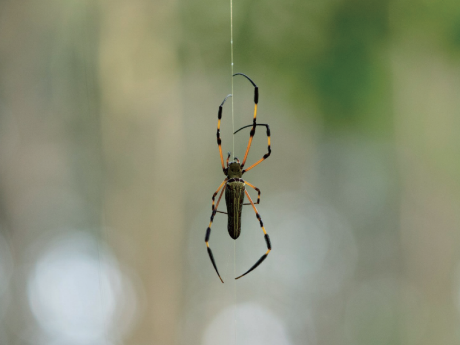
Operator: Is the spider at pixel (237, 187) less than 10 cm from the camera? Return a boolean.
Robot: False
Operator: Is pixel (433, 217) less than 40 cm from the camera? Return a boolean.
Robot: True
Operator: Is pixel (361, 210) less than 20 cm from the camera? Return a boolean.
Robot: False
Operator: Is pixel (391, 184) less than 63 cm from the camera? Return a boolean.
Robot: True
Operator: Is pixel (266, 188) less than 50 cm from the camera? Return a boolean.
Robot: True
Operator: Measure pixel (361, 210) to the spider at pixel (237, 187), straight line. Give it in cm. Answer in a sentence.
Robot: The straight-line distance between pixel (361, 210) and the spider at pixel (237, 187) is 12.5 cm.
